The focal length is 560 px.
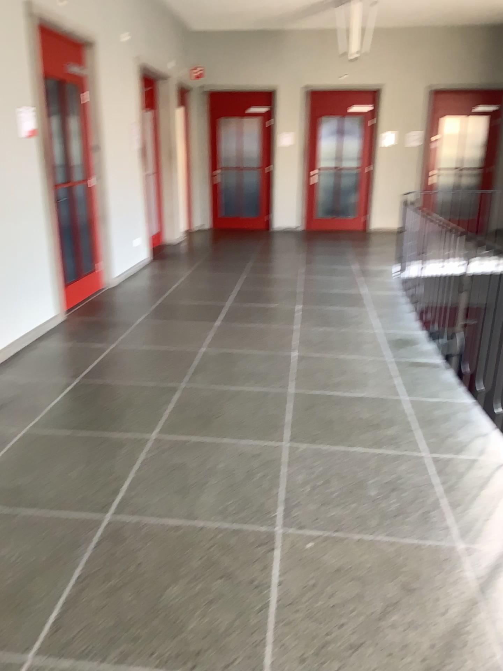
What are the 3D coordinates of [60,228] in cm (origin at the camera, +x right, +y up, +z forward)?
(-169, 93, 491)

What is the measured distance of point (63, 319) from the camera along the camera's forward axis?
478cm

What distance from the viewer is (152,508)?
7.66 feet

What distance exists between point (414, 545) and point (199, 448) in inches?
44.7

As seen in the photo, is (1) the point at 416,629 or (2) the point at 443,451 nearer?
(1) the point at 416,629

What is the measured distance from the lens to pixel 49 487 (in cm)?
247

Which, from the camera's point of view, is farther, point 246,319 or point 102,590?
point 246,319

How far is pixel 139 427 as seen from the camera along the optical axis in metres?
3.02

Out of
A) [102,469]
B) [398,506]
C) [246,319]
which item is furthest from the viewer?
[246,319]

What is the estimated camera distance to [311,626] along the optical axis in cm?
177

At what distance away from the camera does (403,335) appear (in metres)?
4.61

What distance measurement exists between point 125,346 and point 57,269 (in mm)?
1132

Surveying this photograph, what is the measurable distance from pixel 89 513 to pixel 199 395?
1.24 meters

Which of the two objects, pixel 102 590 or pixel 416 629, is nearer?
pixel 416 629

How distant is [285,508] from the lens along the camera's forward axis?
7.72 ft

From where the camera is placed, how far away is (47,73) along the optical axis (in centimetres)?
468

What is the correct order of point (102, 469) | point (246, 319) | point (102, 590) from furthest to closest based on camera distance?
point (246, 319) > point (102, 469) > point (102, 590)

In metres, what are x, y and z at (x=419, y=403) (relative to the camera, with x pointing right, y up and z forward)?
(1.01, -0.42, 3.38)

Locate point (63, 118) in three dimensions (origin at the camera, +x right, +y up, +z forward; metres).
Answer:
(-1.68, 1.91, 4.95)

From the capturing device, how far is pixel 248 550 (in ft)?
6.89

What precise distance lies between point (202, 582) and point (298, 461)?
0.90 m

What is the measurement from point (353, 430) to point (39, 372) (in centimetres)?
211

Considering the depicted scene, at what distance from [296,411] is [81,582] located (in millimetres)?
1615
